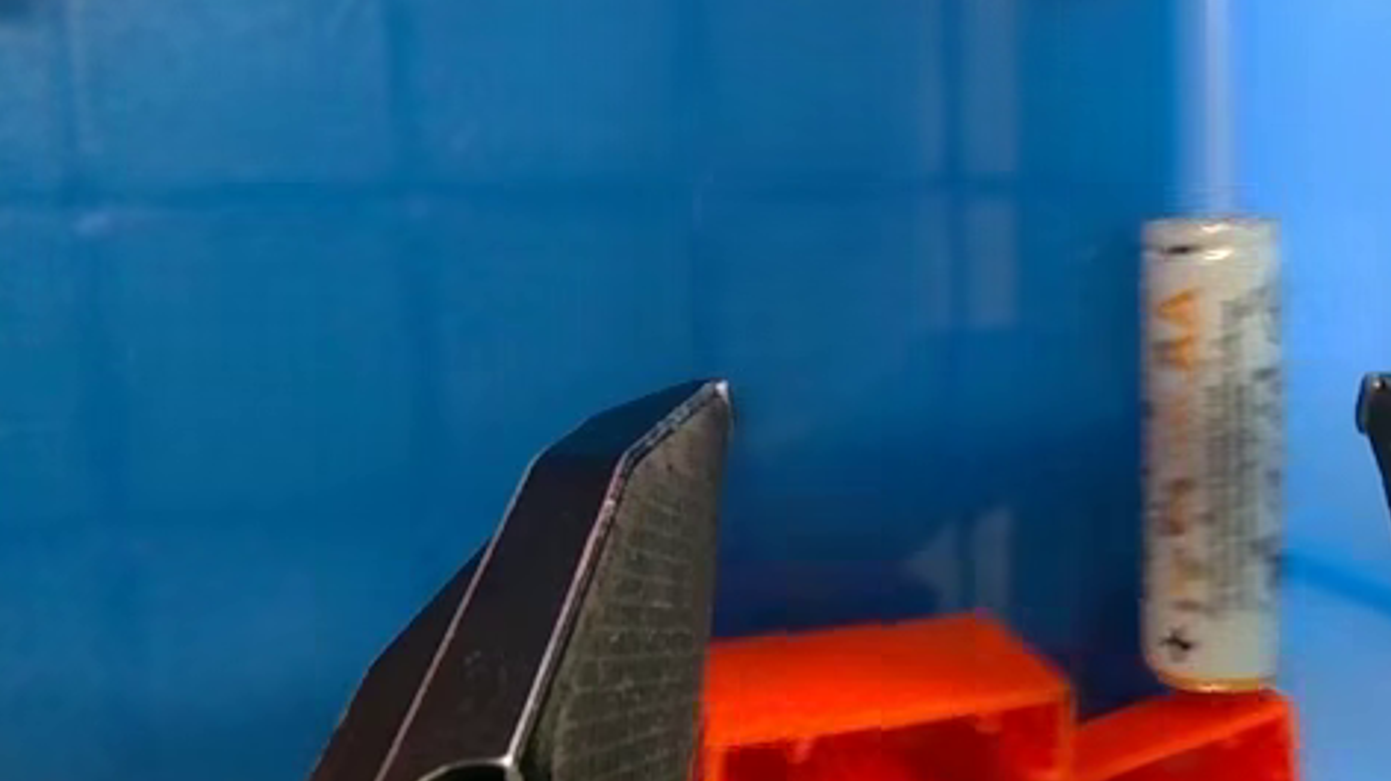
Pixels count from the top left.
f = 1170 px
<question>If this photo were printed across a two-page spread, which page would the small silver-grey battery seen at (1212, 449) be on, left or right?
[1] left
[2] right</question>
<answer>2</answer>
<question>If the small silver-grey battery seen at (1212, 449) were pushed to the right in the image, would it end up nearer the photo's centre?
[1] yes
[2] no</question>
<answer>2</answer>
